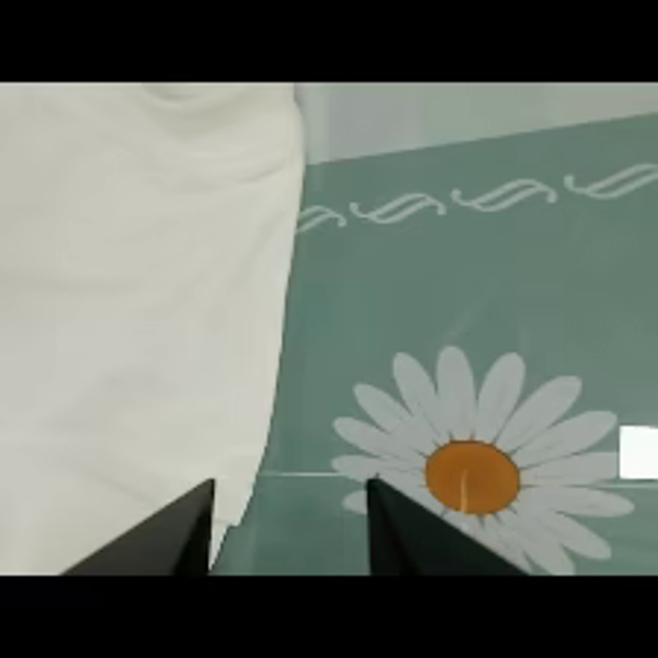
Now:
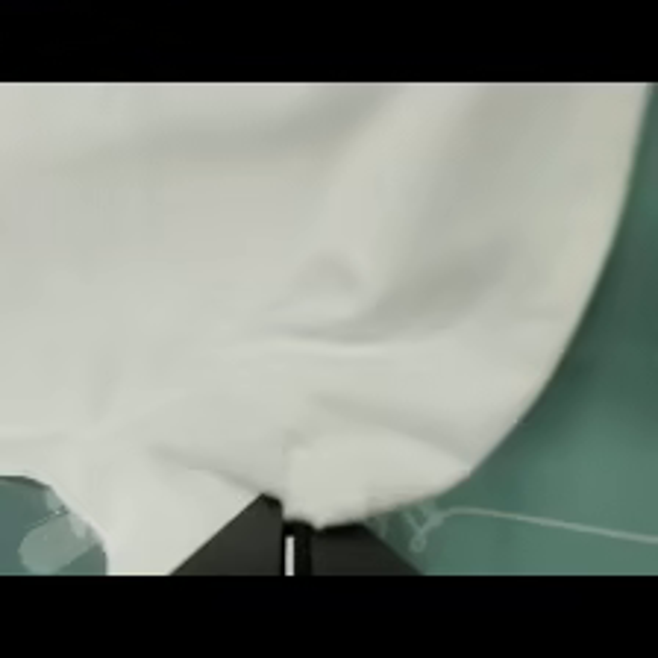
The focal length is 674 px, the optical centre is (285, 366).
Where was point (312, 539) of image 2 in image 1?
on the gripper
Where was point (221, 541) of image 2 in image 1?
on the gripper
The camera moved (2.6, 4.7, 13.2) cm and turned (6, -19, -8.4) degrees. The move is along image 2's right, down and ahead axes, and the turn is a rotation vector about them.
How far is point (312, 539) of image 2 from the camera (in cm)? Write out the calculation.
In image 1: it moves with the camera, so can't triangulate
Depth by eye ~ 15.4 cm
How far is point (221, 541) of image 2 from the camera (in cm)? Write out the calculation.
In image 1: it moves with the camera, so can't triangulate
Depth by eye ~ 14.7 cm
